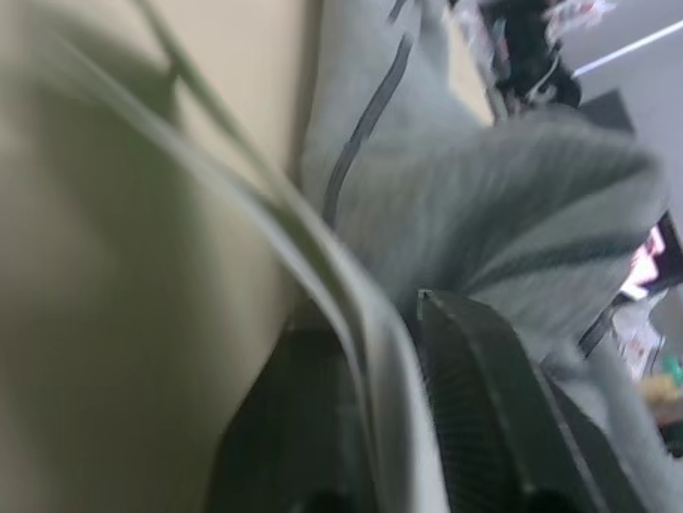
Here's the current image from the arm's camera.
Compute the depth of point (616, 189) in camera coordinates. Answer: 0.107 metres
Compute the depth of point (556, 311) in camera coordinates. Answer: 0.105 metres
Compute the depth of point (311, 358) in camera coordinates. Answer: 0.067 metres
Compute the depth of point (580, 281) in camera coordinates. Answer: 0.104 metres
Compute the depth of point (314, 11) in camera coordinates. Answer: 0.191 metres
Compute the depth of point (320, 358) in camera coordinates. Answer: 0.067 metres
